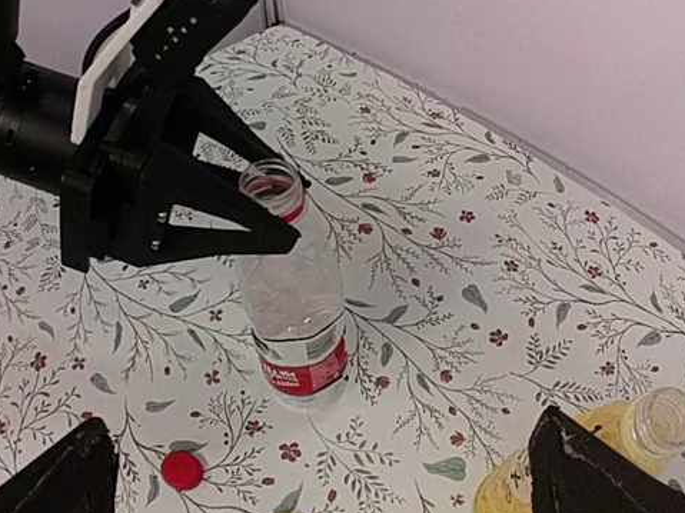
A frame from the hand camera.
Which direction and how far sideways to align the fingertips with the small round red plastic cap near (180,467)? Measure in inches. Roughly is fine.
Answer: Lining my fingers up with the small round red plastic cap near (180,467) takes a sideways move of 4 inches to the left.
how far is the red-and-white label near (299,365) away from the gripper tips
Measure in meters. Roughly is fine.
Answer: The straight-line distance between the gripper tips and the red-and-white label near (299,365) is 0.21 meters.
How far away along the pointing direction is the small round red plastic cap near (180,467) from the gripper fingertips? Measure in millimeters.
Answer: For the fingertips to be even with the small round red plastic cap near (180,467), the arm must advance 144 millimeters.
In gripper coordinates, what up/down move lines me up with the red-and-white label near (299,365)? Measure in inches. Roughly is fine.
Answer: In the gripper's frame, the vertical correction needed to align with the red-and-white label near (299,365) is 5 inches down.
